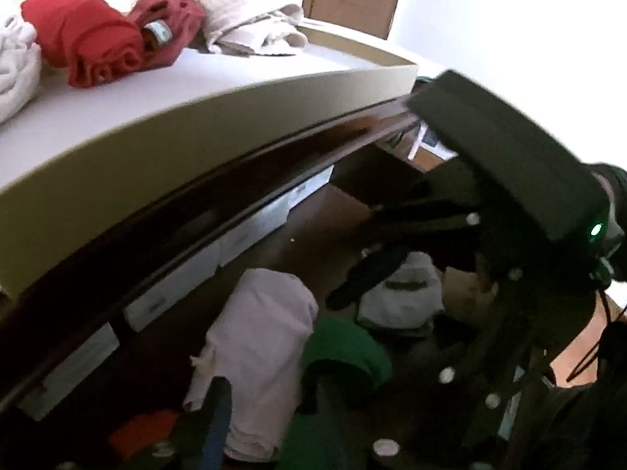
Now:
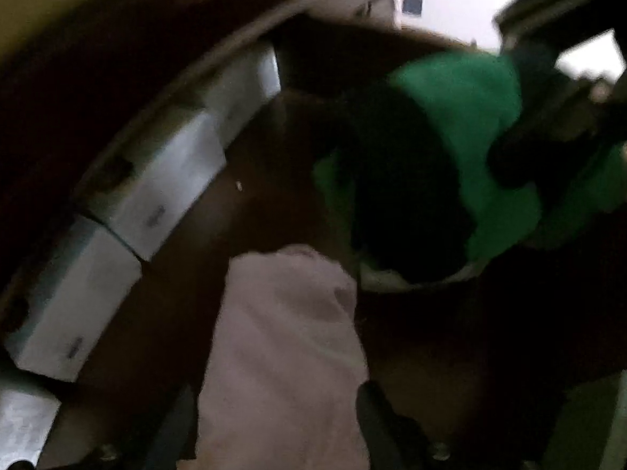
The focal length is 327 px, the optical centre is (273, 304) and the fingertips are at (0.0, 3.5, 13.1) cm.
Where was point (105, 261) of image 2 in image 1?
[205, 259]
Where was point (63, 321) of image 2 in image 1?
[162, 288]
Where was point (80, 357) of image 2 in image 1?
[155, 314]
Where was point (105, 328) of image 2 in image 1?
[175, 302]
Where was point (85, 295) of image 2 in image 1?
[182, 275]
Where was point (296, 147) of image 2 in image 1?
[330, 226]
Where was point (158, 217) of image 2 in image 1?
[242, 240]
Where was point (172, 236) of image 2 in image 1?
[243, 254]
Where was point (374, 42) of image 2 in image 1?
[395, 167]
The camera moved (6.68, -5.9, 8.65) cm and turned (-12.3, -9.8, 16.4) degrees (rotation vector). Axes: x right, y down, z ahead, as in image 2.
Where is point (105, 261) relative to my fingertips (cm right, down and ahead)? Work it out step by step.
In image 1: (205, 259)
Lens distortion: too large to triangulate
Depth ≈ 16.2 cm
Right of the camera ≈ -9.2 cm
Down from the camera ≈ -2.4 cm
Offset = (right, down, depth) - fingertips = (-9.2, -2.4, 16.2) - (0.0, 3.5, 13.1) = (-9.2, -5.9, 3.1) cm
Between the fingers? no
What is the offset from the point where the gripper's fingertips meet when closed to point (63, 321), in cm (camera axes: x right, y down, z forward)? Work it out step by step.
In image 1: (162, 288)
Lens distortion: too large to triangulate
Depth ≈ 14.9 cm
Right of the camera ≈ -11.2 cm
Down from the camera ≈ 0.9 cm
Offset = (right, down, depth) - fingertips = (-11.2, 0.9, 14.9) - (0.0, 3.5, 13.1) = (-11.2, -2.6, 1.8) cm
Between the fingers? no
